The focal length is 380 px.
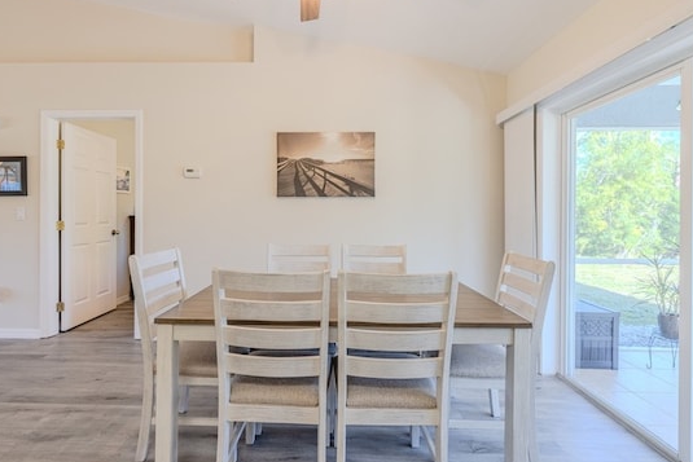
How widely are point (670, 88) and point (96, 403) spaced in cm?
355

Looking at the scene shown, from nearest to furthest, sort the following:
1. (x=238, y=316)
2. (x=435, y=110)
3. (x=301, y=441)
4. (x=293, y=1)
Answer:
(x=238, y=316) → (x=301, y=441) → (x=293, y=1) → (x=435, y=110)

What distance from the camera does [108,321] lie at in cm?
379

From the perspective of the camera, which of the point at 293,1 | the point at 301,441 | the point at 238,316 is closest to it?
the point at 238,316

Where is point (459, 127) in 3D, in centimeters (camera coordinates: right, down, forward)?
(98, -91, 331)

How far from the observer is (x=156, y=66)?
10.6 ft

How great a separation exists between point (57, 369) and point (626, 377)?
380 centimetres

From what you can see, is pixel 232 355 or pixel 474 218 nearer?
pixel 232 355

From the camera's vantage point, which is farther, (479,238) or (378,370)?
(479,238)

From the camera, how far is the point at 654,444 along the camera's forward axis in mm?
1953

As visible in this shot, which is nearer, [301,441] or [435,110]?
[301,441]

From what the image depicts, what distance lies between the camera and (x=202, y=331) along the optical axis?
146cm

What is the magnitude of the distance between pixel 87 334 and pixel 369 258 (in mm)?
2763

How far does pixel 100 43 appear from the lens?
3290 mm

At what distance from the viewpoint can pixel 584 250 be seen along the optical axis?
8.55 ft

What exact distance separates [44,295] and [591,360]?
4405 mm

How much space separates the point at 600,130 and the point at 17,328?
487 cm

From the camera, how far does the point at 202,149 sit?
3.25 m

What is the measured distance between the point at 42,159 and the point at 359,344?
3476mm

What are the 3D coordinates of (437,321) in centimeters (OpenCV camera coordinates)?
(33, 33, 139)

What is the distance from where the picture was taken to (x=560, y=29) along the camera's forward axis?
8.05 feet

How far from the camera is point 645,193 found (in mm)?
2119

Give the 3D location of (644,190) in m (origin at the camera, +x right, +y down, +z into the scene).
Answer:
(1.63, -0.22, 2.13)
